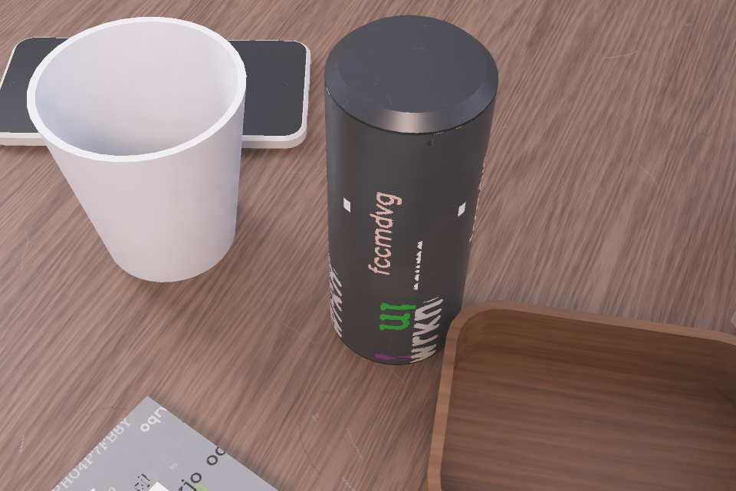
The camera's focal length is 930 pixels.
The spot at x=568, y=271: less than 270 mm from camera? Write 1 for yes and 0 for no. 0
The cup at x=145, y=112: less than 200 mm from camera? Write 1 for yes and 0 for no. 0
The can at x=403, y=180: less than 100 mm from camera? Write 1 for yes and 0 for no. 0
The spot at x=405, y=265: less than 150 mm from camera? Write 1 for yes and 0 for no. 0
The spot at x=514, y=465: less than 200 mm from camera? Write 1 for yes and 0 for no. 0
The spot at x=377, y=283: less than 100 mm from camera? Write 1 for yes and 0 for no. 0
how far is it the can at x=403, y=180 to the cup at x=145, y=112 about 159 mm
